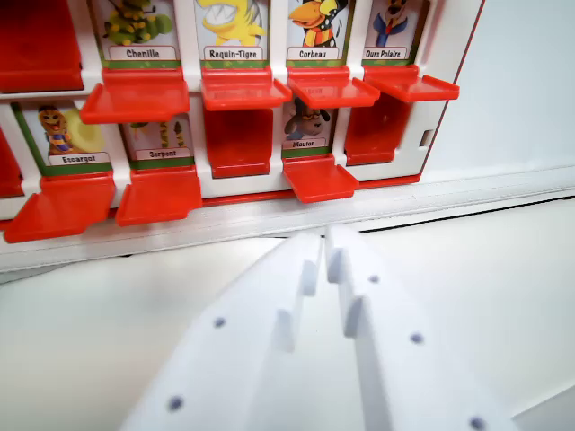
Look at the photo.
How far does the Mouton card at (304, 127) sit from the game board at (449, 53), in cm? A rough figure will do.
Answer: About 7 cm
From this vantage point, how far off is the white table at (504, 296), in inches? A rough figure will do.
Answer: About 8 in
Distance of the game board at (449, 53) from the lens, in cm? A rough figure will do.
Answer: About 13 cm
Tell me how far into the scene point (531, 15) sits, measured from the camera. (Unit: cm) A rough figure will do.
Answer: About 15 cm
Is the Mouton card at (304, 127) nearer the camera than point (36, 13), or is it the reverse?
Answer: Point (36, 13)
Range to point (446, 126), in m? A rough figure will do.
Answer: About 0.17 m
